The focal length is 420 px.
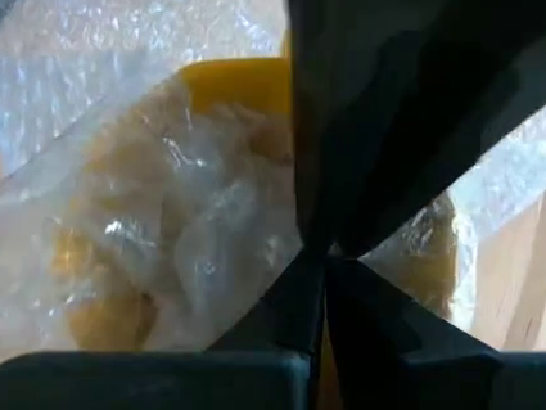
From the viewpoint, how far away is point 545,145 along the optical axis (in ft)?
0.51

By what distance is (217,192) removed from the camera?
123mm

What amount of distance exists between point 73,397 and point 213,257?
81 millimetres

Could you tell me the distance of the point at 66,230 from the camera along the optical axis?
127mm

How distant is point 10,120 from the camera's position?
0.478ft

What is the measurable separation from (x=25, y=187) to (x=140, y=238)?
0.04m

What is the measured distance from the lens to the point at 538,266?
150 millimetres

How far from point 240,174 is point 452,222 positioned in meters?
0.06

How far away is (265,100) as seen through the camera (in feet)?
0.42

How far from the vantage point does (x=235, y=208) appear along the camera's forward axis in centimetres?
12.0

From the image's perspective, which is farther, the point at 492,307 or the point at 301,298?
the point at 492,307

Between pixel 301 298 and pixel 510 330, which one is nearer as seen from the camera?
pixel 301 298

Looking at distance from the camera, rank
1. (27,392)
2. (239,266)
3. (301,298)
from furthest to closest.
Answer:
(239,266), (301,298), (27,392)

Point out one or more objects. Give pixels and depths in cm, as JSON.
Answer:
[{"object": "yellow mug", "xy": [225, 90], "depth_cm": 13.0}]

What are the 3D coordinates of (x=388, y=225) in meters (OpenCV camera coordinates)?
(0.025, 0.004, 0.089)

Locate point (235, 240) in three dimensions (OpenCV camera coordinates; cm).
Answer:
(-1.0, 1.0, 11.8)

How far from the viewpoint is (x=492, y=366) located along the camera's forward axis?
3.5cm
